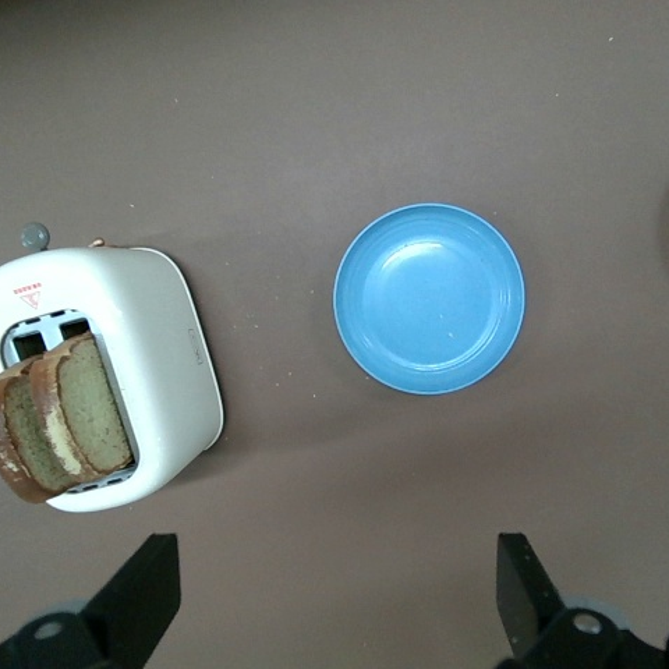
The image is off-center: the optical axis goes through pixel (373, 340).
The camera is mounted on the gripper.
- Relative to the camera, where is the toaster? Axes are x right, y down, z forward; units are cm.
= (-26.0, -3.6, 43.3)
